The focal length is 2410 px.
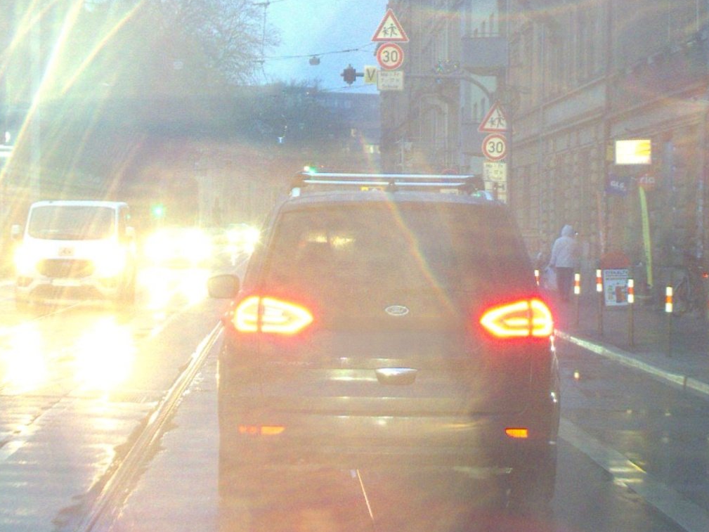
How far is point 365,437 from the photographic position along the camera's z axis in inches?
468

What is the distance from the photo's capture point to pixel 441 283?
1194 cm

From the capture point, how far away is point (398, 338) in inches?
468

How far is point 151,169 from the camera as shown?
1193 centimetres

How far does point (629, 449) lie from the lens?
11791mm

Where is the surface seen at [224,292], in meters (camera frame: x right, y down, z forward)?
(-0.64, 0.13, 11.88)

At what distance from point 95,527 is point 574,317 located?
2571 millimetres

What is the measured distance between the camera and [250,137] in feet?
39.0

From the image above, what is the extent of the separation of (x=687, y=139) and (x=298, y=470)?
3471cm

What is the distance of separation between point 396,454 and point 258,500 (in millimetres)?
718

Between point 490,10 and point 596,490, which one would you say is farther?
point 490,10

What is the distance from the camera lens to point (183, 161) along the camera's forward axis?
12.0 m

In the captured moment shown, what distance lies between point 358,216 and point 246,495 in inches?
58.0

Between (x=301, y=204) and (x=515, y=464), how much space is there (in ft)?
5.46

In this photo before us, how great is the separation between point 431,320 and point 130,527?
179 cm

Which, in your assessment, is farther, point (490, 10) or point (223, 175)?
point (490, 10)

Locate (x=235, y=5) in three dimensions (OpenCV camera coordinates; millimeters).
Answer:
(-2647, -5709, 53253)

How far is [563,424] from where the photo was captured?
39.2 ft

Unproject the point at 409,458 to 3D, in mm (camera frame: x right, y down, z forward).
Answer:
(271, 939, 11836)

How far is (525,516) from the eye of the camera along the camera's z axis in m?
11.9

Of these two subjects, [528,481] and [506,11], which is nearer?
[528,481]
